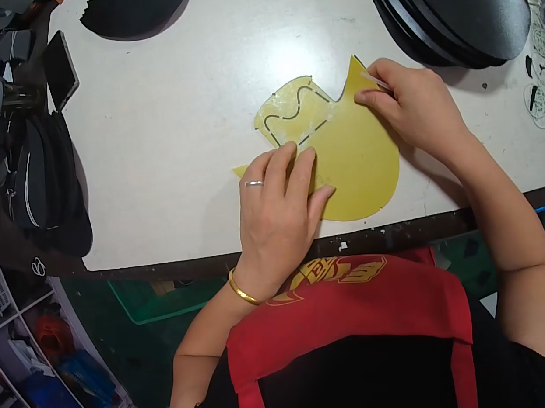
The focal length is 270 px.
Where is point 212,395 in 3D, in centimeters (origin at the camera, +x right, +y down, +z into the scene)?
(-6.1, 19.0, 21.1)

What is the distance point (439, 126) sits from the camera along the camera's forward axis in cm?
20.2

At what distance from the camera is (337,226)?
1.046ft

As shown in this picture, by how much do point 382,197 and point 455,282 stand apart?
0.459 ft

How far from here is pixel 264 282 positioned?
280mm

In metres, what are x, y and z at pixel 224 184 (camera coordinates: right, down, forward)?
(-0.060, -0.024, 0.335)

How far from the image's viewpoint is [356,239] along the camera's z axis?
325 millimetres

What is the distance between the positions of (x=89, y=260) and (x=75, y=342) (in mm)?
1694

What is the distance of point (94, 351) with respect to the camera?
1.410 metres

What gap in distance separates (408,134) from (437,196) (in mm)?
110

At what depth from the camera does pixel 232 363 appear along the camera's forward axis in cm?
20.5

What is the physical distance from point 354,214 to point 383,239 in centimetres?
5.4

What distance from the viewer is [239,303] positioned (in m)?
0.294

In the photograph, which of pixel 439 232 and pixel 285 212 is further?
pixel 439 232

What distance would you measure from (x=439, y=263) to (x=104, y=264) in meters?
0.603

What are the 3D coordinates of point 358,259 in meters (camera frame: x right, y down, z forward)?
(0.092, 0.059, 0.273)

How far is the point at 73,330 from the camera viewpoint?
4.443 feet

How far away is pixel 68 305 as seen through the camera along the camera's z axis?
1.392 metres

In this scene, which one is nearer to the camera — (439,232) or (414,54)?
(414,54)

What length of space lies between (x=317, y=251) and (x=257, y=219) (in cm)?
10.9
